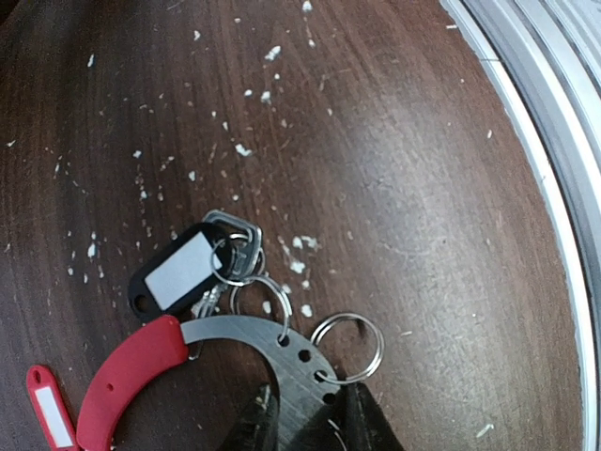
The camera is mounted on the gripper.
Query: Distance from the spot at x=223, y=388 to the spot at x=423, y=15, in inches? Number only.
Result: 7.1
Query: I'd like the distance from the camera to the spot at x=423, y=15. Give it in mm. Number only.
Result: 118
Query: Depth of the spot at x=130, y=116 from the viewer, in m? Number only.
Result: 0.117
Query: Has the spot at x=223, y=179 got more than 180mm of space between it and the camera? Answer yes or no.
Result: no
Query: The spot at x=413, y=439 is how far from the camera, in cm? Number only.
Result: 9.6
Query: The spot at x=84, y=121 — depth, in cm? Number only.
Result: 11.8
